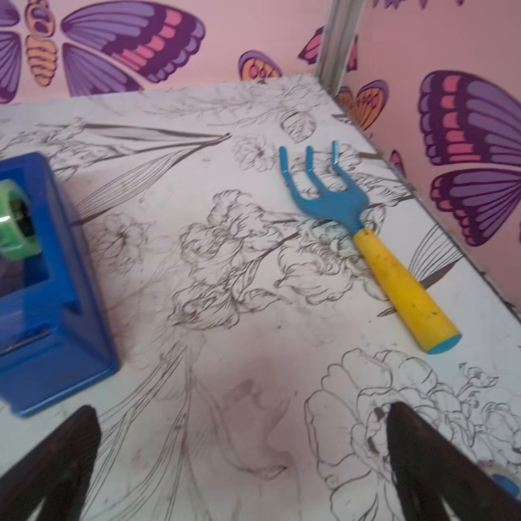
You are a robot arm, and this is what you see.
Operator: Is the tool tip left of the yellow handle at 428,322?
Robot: Yep
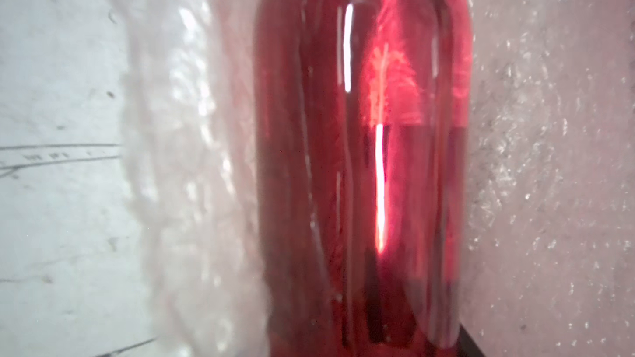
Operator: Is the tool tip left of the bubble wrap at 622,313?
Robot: Yep
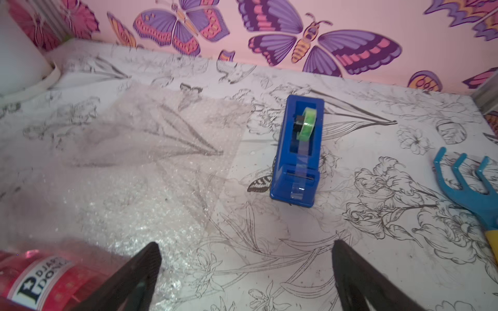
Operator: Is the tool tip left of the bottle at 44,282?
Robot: Nope
